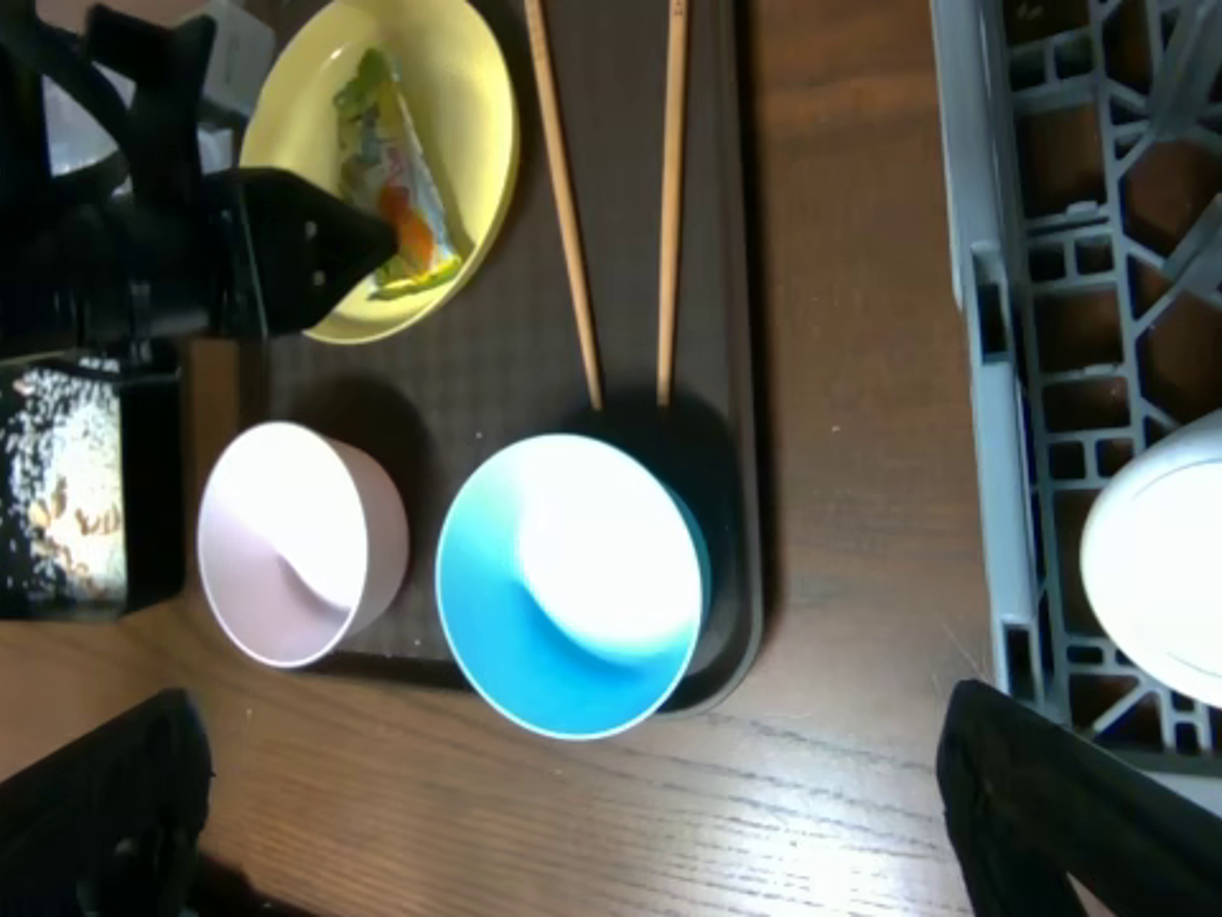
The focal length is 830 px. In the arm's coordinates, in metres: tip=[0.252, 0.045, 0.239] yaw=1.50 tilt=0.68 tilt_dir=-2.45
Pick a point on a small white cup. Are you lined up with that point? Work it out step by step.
Small white cup: pixel (301, 520)
Spot straight below the gripper: (885, 575)
Offset right in the picture ≈ -0.297 m
Offset up in the picture ≈ 0.015 m
Picture right, in the arm's axes = (cos(yaw), sin(yaw)) = (cos(1.50), sin(1.50)) = (0.071, 0.997)
Picture up, in the arm's axes = (-sin(yaw), cos(yaw)) = (-0.997, 0.071)
Move = offset right × picture right + offset up × picture up = -0.297 × (0.071, 0.997) + 0.015 × (-0.997, 0.071) = (-0.036, -0.295) m
Goal = tip + move = (0.252, 0.045) + (-0.036, -0.295) = (0.216, -0.250) m
Length of the move = √((-0.036)² + (-0.295)²) = 0.297 m
Lined up (within 0.02 m)? 0.297 ≥ 0.02, so no
